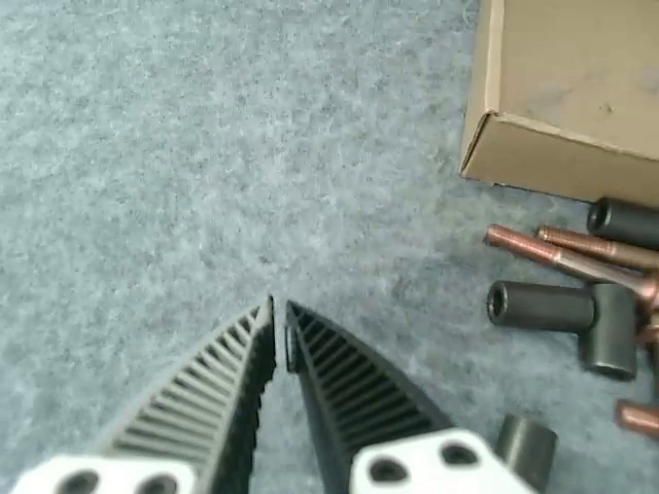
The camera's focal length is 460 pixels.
**Question:** What is the depth value of the surface at <40, 193>? Give it in millimetres. Leave out the unit.
**Answer:** 199

**Question:** Is the gap between the camera and the surface at <412, 117> smaller than 500 millimetres? Return a boolean.
**Answer:** True

**Question:** distance camera the surface at <621, 473>
Give it in millimetres. Leave out the unit.
**Answer:** 152

**Question:** Distance of the surface at <542, 44> from the lens? Give it in millimetres. Leave out the unit.
**Answer:** 223

